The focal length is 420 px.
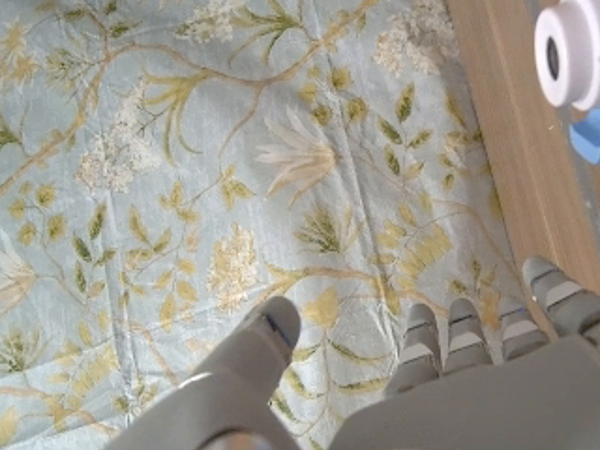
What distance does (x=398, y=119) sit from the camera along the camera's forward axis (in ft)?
1.702

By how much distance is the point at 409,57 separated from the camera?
0.534m

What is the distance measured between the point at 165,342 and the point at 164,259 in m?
0.095

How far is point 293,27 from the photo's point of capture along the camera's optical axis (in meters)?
0.606

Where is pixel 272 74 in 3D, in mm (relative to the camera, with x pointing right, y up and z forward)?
(-27, 181, 595)

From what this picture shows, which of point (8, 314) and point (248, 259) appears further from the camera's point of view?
point (8, 314)

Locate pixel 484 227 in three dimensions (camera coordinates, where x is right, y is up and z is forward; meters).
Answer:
(0.215, -0.001, 0.452)

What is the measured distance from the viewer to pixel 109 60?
0.687 metres

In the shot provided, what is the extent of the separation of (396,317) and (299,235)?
0.145 metres

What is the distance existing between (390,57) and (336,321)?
31.7 centimetres

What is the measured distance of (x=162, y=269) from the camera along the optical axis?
1.912ft

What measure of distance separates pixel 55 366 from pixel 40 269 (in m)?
0.124

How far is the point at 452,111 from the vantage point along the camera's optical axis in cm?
49.9

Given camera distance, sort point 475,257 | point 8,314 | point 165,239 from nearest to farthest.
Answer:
point 475,257 → point 165,239 → point 8,314

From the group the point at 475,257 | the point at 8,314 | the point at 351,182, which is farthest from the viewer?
the point at 8,314

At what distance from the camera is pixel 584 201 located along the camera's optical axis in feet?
0.749

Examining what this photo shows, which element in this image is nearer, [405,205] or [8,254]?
[405,205]

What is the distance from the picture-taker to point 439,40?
1.729 feet

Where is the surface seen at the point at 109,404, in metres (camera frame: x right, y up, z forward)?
(-0.220, -0.202, 0.564)

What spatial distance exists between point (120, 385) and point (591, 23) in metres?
0.592

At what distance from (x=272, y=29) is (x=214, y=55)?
0.279 ft

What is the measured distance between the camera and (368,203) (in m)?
0.495

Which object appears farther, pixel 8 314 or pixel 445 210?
pixel 8 314
